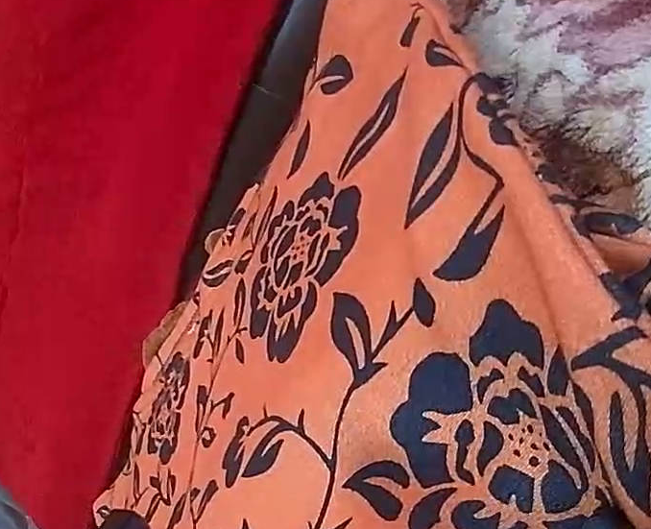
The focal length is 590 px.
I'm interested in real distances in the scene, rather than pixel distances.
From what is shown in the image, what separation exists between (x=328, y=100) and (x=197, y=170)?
315 millimetres

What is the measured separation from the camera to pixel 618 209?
0.130m

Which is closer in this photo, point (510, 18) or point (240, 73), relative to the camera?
point (510, 18)

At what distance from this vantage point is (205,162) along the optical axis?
52.4 centimetres

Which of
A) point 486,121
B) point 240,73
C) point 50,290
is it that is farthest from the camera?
point 50,290

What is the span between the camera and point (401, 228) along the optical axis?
0.162m

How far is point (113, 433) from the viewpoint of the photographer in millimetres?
733

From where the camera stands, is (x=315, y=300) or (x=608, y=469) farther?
(x=315, y=300)

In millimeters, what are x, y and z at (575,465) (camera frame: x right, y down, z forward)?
(49, 38, 103)

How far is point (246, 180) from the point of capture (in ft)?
1.729

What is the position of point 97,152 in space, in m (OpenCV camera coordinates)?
(-0.231, -0.119, 0.564)

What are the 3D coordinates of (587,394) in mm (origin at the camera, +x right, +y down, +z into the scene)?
(46, 22, 94)

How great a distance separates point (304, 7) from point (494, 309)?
0.384m

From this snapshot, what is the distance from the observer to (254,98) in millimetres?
488

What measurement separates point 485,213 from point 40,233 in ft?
2.061

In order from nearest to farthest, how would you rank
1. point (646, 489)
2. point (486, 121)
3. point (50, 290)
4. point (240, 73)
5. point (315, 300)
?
1. point (646, 489)
2. point (486, 121)
3. point (315, 300)
4. point (240, 73)
5. point (50, 290)

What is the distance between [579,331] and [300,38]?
0.410 m

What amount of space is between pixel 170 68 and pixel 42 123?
0.595ft

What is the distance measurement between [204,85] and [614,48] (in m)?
0.400

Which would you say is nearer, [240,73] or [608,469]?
[608,469]

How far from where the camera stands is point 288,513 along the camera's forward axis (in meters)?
0.176

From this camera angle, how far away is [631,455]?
8.5 cm

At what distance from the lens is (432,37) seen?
173 mm
